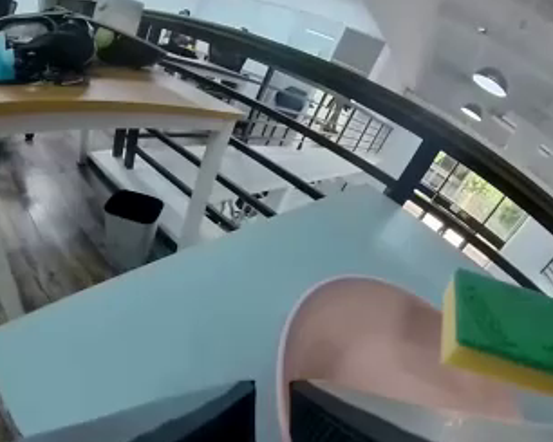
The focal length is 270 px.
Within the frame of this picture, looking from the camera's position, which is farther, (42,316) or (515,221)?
(515,221)

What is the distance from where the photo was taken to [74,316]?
0.457 ft

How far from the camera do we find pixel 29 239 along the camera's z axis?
1012mm

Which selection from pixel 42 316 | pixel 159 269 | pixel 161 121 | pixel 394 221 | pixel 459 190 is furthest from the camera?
pixel 459 190

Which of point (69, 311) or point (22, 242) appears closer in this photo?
point (69, 311)

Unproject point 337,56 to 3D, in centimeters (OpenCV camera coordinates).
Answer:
(117.3, -325.3, 495.7)

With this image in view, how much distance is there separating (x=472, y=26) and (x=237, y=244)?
609.5cm

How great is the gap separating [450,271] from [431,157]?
1.410 feet

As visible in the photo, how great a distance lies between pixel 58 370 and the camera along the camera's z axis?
10.9 centimetres

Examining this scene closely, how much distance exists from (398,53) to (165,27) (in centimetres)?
481.3

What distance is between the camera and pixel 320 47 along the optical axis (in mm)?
4908

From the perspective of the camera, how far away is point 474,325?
0.457 feet

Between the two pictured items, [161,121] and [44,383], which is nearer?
[44,383]

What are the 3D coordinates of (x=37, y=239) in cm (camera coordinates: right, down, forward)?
(-111.5, 5.8, 103.1)

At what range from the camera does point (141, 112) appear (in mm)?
602

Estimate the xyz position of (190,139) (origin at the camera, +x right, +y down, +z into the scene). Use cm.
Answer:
(-73.1, -70.7, 226.3)

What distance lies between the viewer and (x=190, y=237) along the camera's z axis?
3.764 feet

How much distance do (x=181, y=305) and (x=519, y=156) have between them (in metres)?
7.495

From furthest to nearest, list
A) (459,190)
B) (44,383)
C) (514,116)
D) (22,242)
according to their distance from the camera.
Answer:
(459,190) > (514,116) > (22,242) > (44,383)

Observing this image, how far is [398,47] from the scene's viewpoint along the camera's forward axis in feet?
14.082

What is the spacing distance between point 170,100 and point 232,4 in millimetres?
6347

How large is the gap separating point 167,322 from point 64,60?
704 mm

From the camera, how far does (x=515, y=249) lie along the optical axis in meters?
5.248
